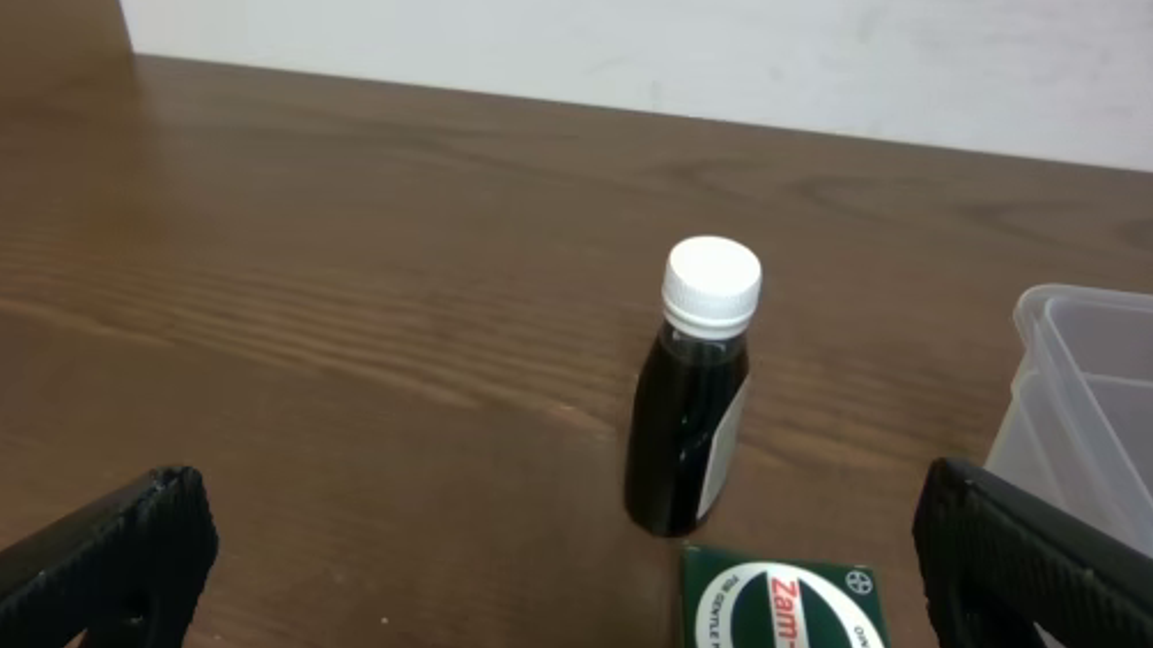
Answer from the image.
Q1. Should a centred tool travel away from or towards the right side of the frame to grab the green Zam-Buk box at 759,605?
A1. towards

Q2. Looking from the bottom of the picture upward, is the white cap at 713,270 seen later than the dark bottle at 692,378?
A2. yes

